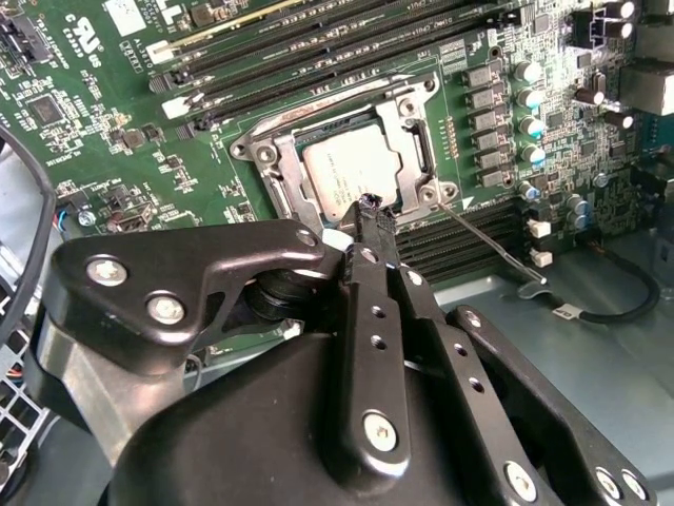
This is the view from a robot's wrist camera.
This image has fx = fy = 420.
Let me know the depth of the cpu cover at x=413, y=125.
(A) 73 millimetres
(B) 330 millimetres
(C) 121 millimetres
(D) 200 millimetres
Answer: D
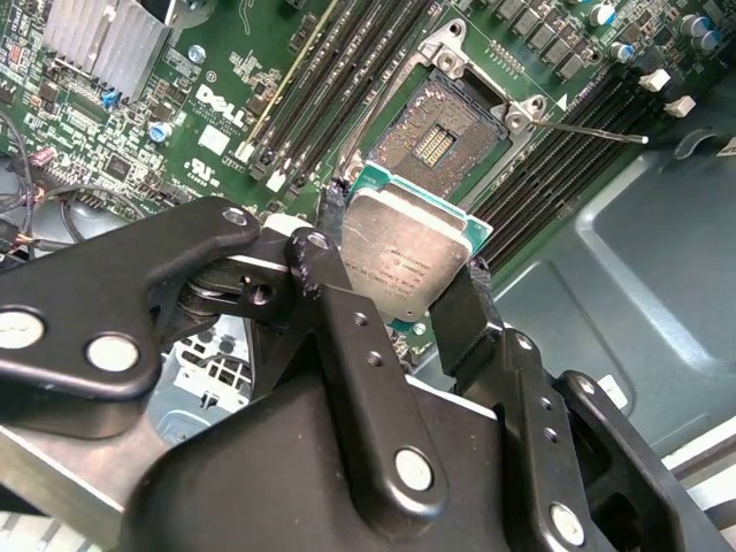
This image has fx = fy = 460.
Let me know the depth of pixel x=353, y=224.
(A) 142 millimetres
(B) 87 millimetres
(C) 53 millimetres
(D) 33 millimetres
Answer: A
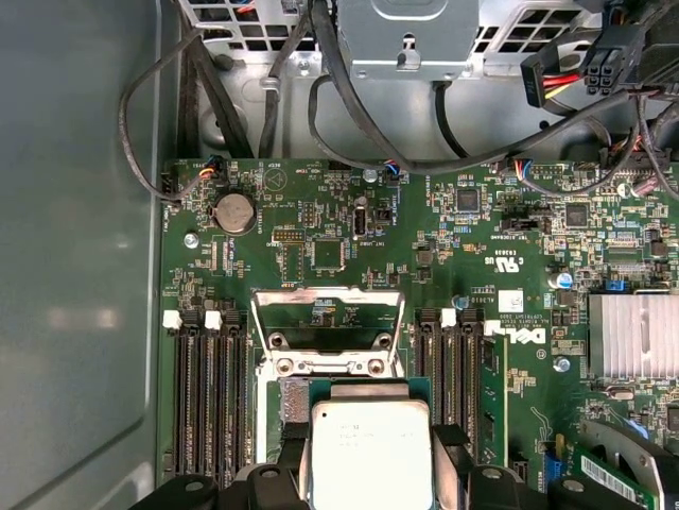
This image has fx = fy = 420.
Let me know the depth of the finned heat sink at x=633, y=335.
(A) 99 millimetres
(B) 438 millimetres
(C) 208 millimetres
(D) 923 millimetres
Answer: C
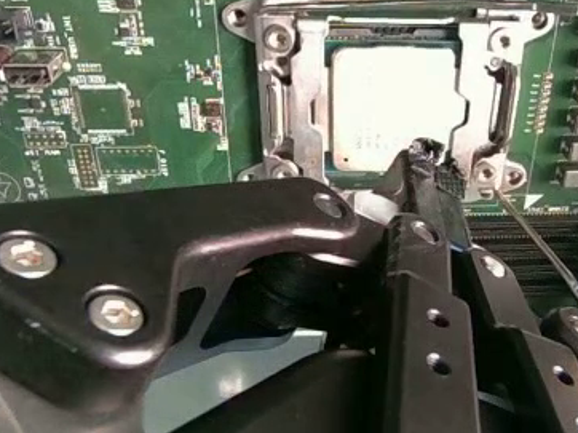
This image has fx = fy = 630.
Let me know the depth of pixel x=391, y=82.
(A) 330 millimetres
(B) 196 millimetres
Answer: B
